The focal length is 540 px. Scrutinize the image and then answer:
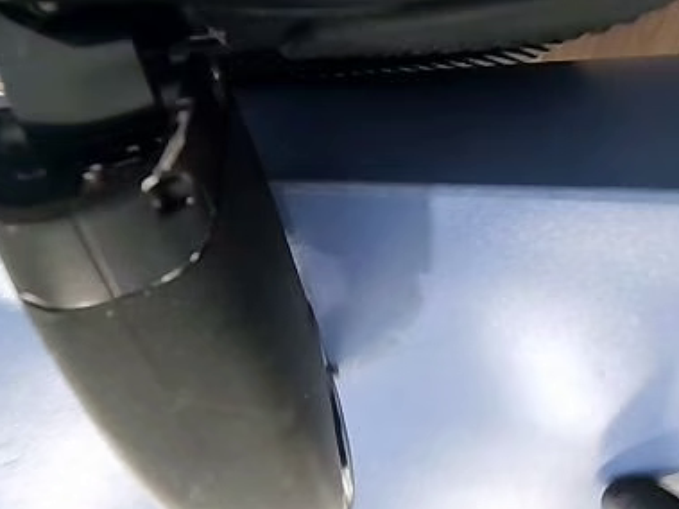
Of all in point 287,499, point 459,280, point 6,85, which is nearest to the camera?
point 6,85

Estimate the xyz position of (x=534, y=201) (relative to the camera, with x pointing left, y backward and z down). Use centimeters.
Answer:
(-3.5, -10.1, -1.0)

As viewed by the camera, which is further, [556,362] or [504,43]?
[556,362]

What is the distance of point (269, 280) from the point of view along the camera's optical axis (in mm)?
72

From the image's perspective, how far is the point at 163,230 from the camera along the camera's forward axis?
0.06m

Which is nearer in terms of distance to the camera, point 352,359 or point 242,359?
point 242,359

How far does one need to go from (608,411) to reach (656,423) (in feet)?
0.05

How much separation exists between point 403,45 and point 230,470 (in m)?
0.07

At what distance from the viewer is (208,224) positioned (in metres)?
0.06

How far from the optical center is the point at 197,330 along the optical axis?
0.221 ft

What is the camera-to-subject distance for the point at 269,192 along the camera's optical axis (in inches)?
2.95

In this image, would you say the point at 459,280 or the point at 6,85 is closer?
the point at 6,85

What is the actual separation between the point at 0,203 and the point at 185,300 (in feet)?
0.08

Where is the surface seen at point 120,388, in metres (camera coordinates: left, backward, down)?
(0.029, -0.072, 0.018)

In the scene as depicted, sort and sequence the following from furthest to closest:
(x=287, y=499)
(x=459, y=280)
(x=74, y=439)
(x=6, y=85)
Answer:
(x=74, y=439) → (x=459, y=280) → (x=287, y=499) → (x=6, y=85)

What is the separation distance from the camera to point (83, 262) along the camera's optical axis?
60 millimetres

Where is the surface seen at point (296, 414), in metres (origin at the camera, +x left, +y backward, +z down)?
(0.007, -0.081, 0.024)

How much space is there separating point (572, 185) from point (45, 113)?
86 millimetres

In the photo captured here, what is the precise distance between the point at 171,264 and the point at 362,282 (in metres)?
0.06

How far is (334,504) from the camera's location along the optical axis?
0.313ft

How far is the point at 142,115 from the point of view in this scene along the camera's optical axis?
6.1cm

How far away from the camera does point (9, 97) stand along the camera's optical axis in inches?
2.30

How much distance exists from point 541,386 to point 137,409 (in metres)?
0.10
